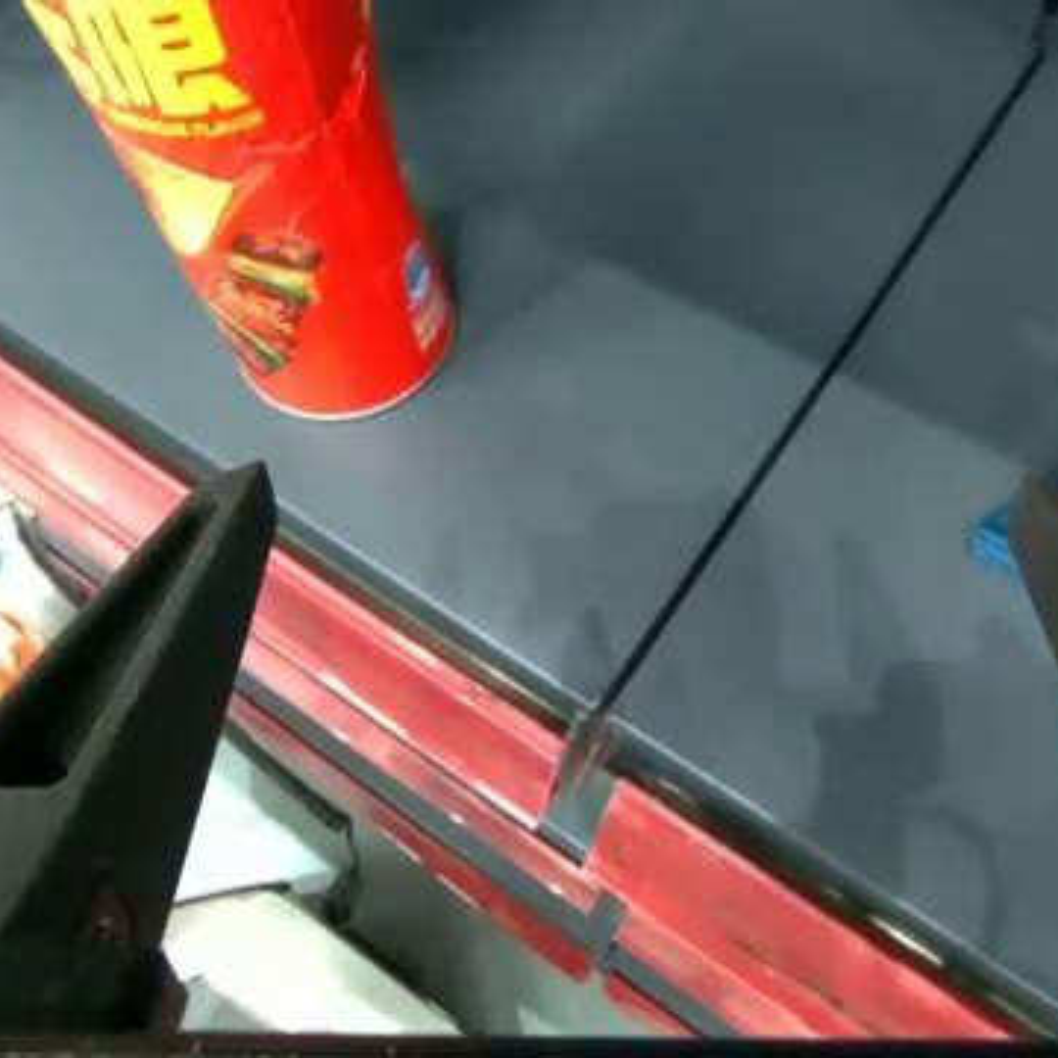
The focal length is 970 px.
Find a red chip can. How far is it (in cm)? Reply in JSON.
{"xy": [227, 86], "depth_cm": 17.9}
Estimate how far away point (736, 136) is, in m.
0.327
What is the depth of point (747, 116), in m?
0.330
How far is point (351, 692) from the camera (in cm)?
29.0
